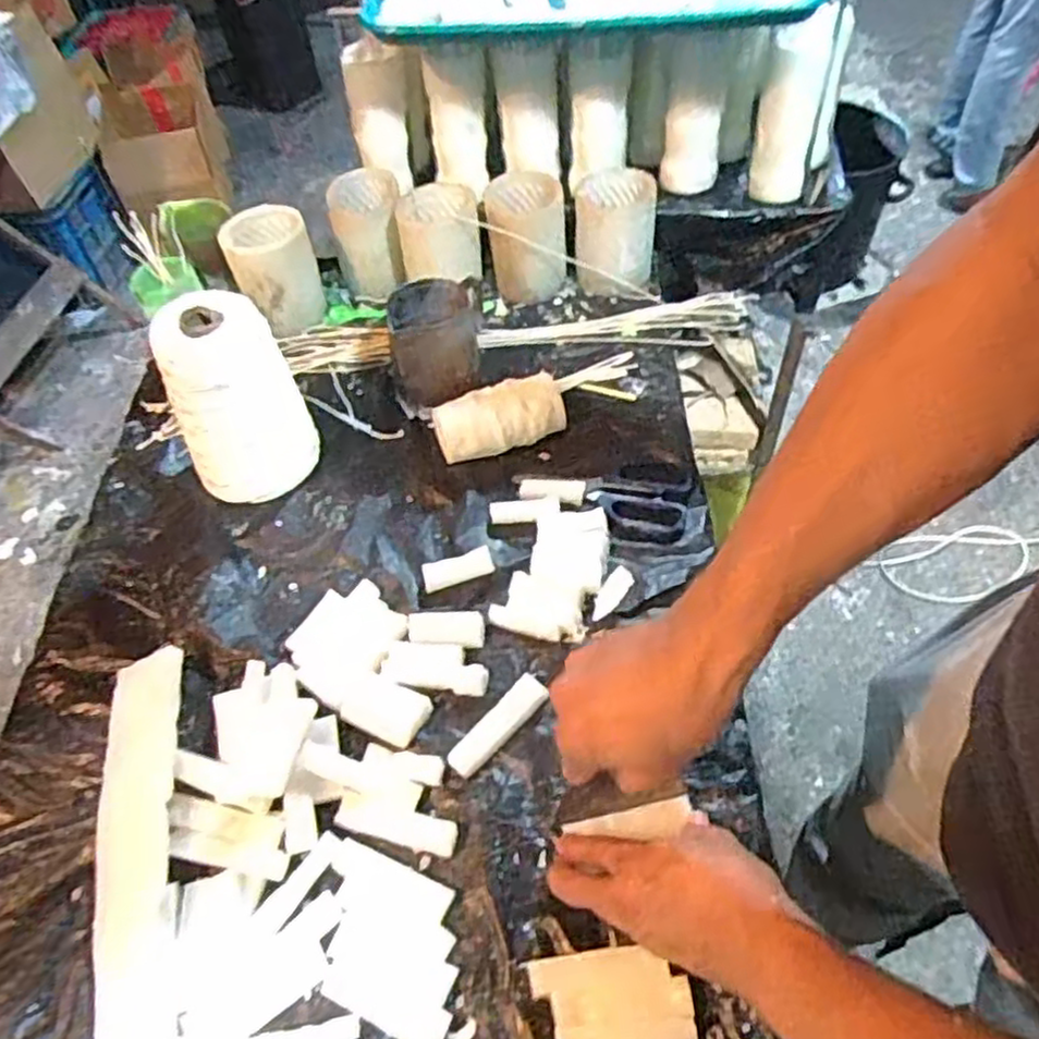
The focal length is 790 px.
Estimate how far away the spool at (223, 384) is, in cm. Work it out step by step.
Edges: (190, 292), (276, 499)
Physical span ~ 21.0 cm
Span in the image = sqrt((276 - 190)**2 + (499 - 292)**2) = 224 px
Depth = focal length * physical span / span in the image = 790 * 21.0 / 224 = 74.1 cm
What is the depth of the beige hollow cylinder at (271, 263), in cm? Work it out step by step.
Edges: (254, 206), (297, 334)
Physical span ~ 15.3 cm
Span in the image = sqrt((297 - 254)**2 + (334 - 206)**2) = 135 px
Depth = focal length * physical span / span in the image = 790 * 15.3 / 135 = 89.5 cm
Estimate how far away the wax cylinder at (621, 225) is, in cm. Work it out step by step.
Edges: (615, 168), (615, 296)
Physical span ~ 14.8 cm
Span in the image = 296 - 168 = 128 px
Depth = focal length * physical span / span in the image = 790 * 14.8 / 128 = 91.3 cm
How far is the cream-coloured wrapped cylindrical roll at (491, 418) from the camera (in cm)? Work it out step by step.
Edges: (434, 437), (563, 397)
Physical span ~ 13.4 cm
Span in the image = sqrt((563 - 434)**2 + (437 - 397)**2) = 135 px
Depth = focal length * physical span / span in the image = 790 * 13.4 / 135 = 78.4 cm
